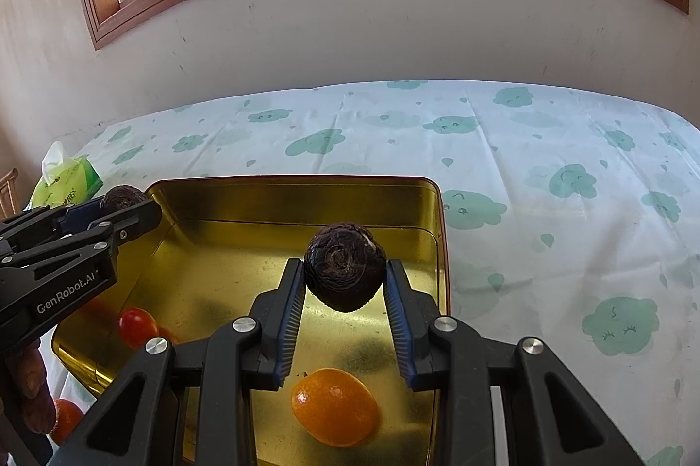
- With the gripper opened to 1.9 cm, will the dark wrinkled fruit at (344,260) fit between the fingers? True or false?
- false
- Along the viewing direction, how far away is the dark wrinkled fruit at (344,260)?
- In this image, the depth of the dark wrinkled fruit at (344,260) is roughly 11.4 cm.
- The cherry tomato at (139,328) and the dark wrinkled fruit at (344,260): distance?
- The straight-line distance between the cherry tomato at (139,328) and the dark wrinkled fruit at (344,260) is 15.4 cm.
